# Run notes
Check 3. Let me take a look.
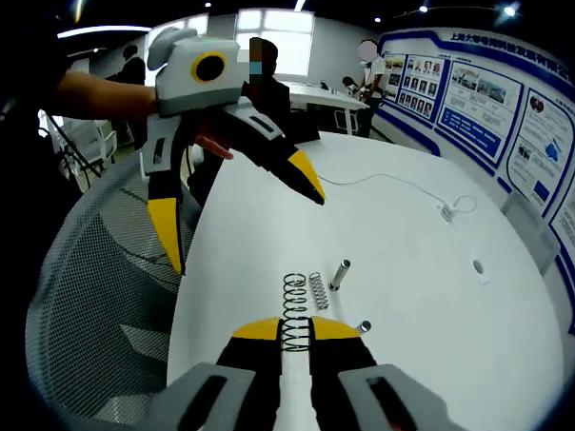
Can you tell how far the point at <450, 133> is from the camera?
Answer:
Around 179.2 cm.
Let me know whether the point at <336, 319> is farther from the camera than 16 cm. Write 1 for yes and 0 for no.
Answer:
1
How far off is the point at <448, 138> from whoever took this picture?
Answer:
184.5 cm.
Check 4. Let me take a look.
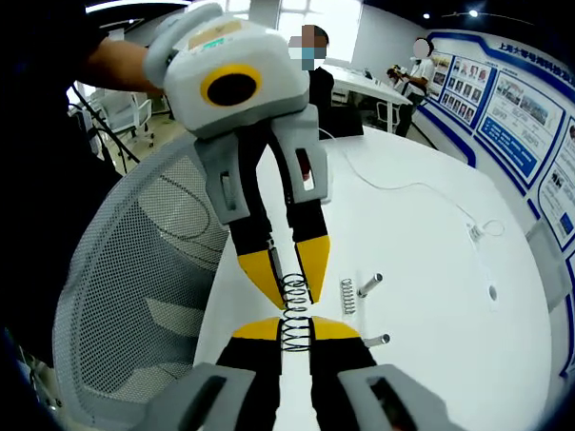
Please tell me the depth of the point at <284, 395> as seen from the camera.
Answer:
Roughly 16.9 cm.
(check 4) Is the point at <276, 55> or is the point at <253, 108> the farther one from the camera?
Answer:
Looks like the point at <253, 108>.
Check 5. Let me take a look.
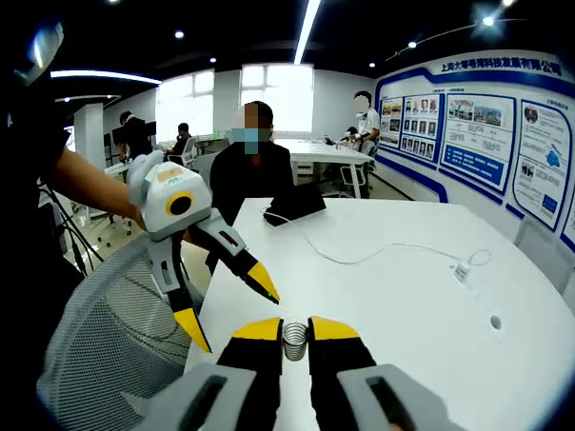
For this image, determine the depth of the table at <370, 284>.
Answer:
Estimated at 37.1 cm.
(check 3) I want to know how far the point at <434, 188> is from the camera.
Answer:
It's 53.8 cm away.
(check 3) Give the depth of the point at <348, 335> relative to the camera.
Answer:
The camera is 8.0 cm from the point at <348, 335>.
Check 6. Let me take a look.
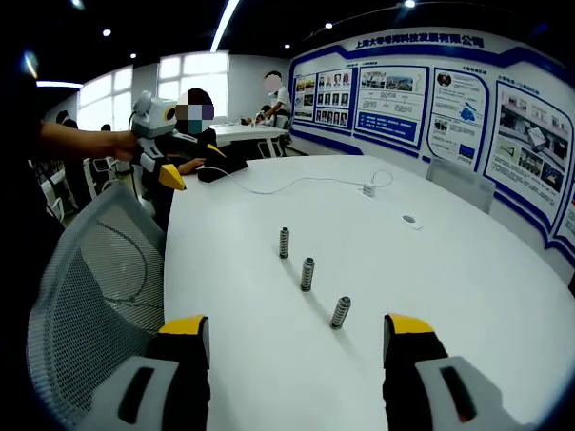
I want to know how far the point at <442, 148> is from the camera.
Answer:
It's about 159.8 cm away.
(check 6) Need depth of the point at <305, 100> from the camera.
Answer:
Looks like 383.1 cm.
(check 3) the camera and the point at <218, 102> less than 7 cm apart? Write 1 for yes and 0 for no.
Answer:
0
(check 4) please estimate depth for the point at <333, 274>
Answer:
29.0 cm from the camera.
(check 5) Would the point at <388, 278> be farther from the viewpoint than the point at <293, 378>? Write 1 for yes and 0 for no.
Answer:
1
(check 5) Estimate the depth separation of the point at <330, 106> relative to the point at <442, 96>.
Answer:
228.1 cm farther.
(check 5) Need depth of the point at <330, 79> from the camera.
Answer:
The camera is 382.0 cm from the point at <330, 79>.
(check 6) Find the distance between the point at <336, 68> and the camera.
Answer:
Maybe 270.1 cm.
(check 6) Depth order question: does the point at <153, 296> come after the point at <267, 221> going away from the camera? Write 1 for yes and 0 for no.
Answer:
0
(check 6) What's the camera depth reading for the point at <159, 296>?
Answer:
Close to 29.5 cm.
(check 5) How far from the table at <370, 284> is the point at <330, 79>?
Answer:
It's about 485.6 cm.
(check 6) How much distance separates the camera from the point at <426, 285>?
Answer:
Roughly 28.0 cm from the viewpoint.
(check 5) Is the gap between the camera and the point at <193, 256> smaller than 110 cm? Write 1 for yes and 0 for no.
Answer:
0
